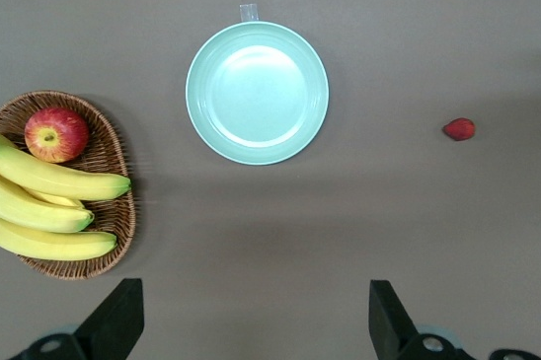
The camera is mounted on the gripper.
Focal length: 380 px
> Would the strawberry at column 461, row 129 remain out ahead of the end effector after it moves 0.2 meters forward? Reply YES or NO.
YES
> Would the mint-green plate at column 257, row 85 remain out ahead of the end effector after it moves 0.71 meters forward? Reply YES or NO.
NO
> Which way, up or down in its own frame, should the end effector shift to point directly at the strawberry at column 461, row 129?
up
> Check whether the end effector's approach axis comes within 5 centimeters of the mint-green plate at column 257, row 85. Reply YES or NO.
NO
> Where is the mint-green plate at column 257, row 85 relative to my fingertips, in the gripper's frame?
left by 0.025 meters, up by 0.111 meters, forward by 0.392 meters
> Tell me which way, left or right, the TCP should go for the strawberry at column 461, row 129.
right
